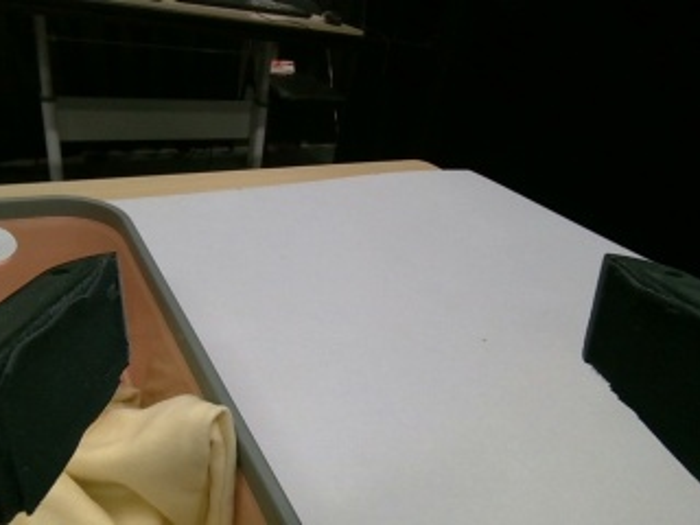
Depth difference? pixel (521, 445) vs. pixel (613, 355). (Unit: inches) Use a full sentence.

The distance from the camera to pixel (521, 445) exceeds that to pixel (613, 355) by 8 inches.

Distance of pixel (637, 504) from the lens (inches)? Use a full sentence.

The estimated depth of pixel (637, 504) from the camera is 11 inches.

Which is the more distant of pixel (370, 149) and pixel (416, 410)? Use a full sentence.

Measured from the camera, the farther of pixel (370, 149) and pixel (416, 410) is pixel (370, 149).

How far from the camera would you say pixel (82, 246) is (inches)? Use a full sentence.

The distance from the camera to pixel (82, 246) is 11 inches.

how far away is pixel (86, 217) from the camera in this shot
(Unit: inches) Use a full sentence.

Pixel (86, 217) has a depth from the camera of 10 inches.

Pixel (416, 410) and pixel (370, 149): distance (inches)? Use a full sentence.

Measured in 3D, the distance from pixel (416, 410) to pixel (370, 149) is 56 inches.

